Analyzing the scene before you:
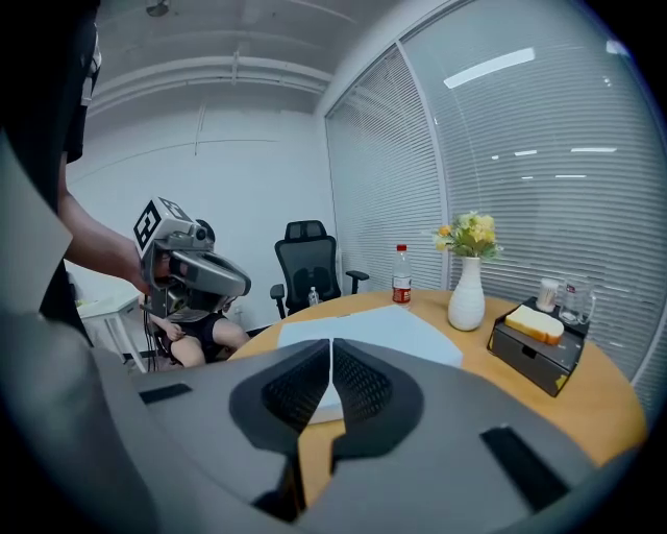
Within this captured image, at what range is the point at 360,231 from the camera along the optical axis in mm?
1292

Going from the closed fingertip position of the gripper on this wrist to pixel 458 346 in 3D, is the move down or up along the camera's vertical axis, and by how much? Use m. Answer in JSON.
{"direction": "down", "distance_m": 0.149}

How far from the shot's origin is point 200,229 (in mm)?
193

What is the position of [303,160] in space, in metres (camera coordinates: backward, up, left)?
(-1.544, 1.140, 0.337)

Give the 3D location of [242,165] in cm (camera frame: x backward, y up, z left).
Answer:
(-130.7, 99.0, 93.1)

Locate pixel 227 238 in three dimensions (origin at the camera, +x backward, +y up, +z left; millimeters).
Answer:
(-1340, 238, 1029)

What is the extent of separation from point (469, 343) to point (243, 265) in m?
1.693

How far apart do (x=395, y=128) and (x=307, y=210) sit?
111.5 cm

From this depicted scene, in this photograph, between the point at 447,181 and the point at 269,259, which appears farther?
the point at 269,259

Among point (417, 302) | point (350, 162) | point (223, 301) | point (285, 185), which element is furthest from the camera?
point (285, 185)

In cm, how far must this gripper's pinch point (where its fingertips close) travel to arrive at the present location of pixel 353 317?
31.6

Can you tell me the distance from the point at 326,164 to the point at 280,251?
42.79 inches

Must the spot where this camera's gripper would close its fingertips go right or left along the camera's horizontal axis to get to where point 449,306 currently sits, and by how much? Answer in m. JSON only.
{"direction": "right", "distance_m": 0.343}

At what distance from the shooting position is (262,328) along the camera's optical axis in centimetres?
155.8

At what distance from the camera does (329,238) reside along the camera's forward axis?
1.373m

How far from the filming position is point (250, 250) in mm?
1449

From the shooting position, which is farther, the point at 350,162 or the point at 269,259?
the point at 269,259

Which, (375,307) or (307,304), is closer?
(375,307)

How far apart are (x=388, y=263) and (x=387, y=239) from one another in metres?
0.170

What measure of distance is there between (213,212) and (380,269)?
1.609 meters

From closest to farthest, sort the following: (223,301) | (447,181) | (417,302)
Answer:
(223,301)
(417,302)
(447,181)

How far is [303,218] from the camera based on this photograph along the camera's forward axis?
5.326 feet

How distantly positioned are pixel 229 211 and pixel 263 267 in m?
0.651

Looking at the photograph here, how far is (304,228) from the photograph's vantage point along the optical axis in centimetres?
130.7

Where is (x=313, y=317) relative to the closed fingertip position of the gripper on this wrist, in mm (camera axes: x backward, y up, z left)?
(-421, -137, 66)

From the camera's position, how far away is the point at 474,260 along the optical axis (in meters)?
0.314

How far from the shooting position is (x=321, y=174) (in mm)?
1619
